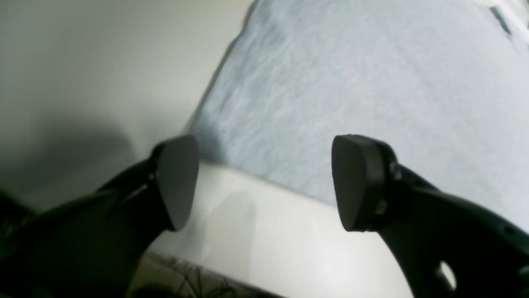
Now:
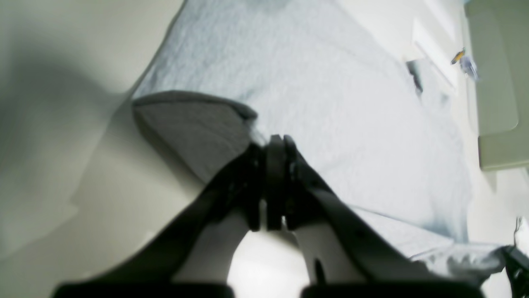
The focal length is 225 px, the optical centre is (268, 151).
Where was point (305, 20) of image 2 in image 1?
out of view
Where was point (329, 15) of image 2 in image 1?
out of view
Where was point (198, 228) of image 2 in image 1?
on the gripper
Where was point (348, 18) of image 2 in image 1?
out of view
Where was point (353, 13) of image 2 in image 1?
out of view
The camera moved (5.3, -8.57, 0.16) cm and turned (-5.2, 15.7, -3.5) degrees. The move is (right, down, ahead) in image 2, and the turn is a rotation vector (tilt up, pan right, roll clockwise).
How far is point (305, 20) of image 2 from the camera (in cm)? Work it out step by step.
Match in image 1: out of view, so can't triangulate
Depth by eye: about 32.6 cm
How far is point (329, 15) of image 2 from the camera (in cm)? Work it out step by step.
Match in image 1: out of view, so can't triangulate
Depth by eye: about 35.4 cm
